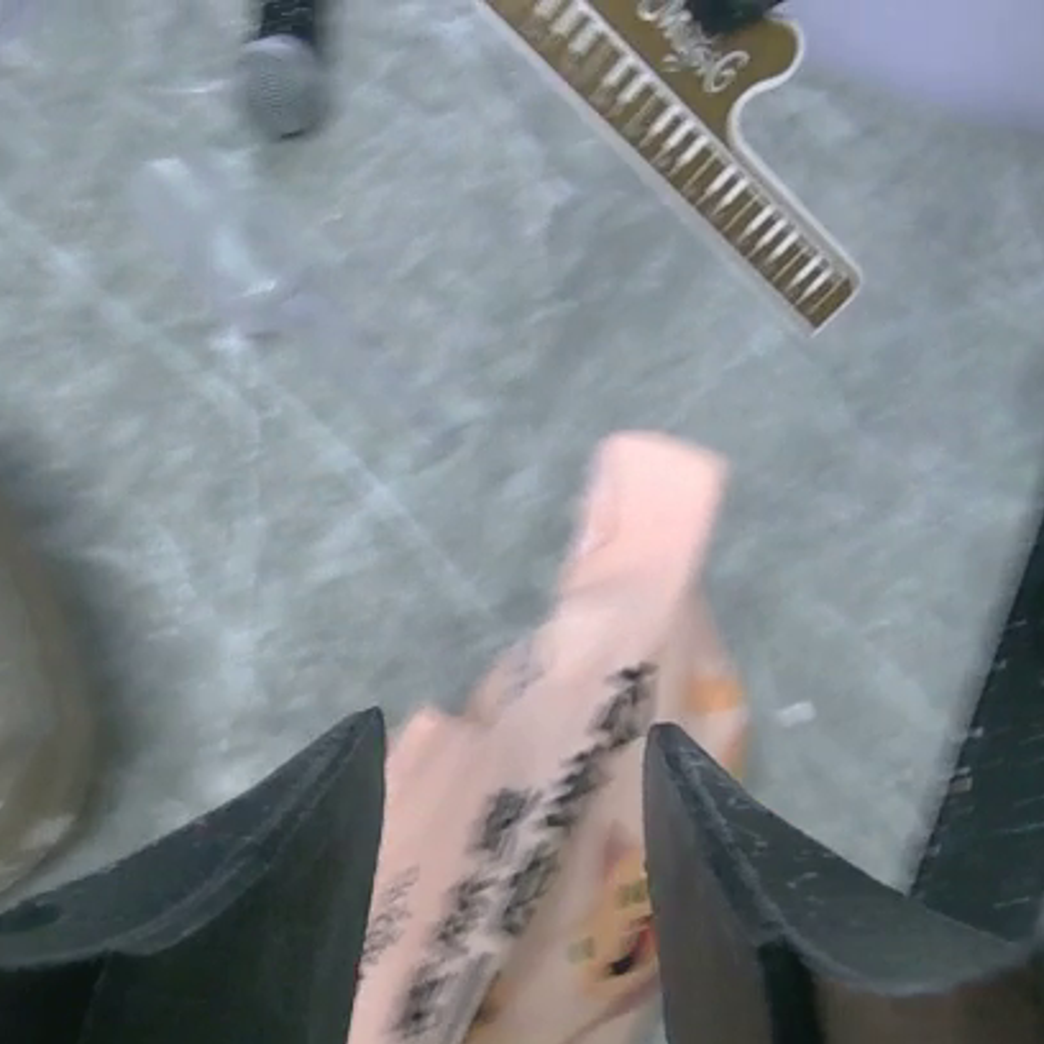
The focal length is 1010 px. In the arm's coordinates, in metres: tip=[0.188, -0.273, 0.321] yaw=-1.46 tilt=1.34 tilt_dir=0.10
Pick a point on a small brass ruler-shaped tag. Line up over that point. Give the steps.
Small brass ruler-shaped tag: pixel (669, 88)
Spot straight below the gripper: (519, 903)
Error right in the picture: about 0.029 m
Error up in the picture: about 0.142 m
Picture right, in the arm's axes = (cos(yaw), sin(yaw)) = (cos(-1.46), sin(-1.46)) = (0.111, -0.994)
Picture up, in the arm's axes = (-sin(yaw), cos(yaw)) = (0.994, 0.111)
Move = error right * picture right + error up * picture up = 0.029 * (0.111, -0.994) + 0.142 * (0.994, 0.111) = (0.144, -0.013) m
Target = tip + move = (0.188, -0.273) + (0.144, -0.013) = (0.332, -0.286) m
Length of the move = sqrt(0.144^2 + (-0.013)^2) = 0.145 m
Lined up before the move (within 0.02 m)? 0.145 >= 0.02, so no
